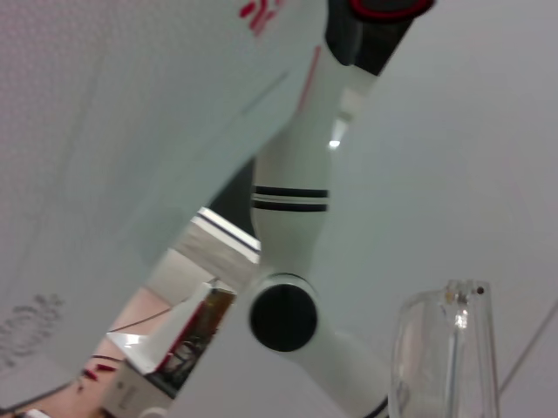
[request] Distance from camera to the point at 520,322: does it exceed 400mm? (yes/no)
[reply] yes
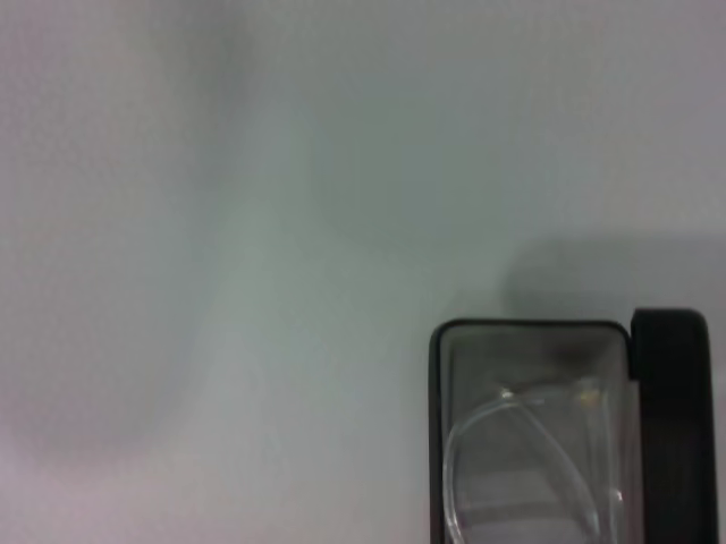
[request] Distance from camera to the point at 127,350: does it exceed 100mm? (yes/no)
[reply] yes
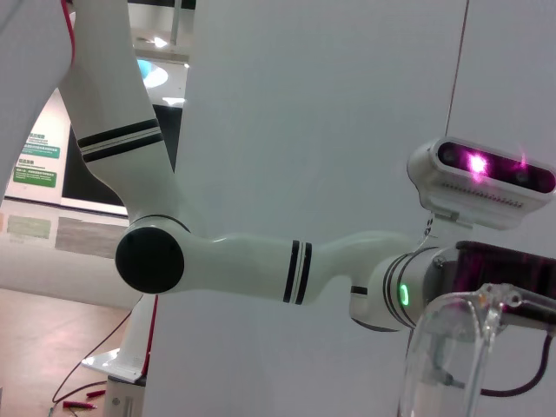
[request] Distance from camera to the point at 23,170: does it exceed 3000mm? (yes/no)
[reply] yes
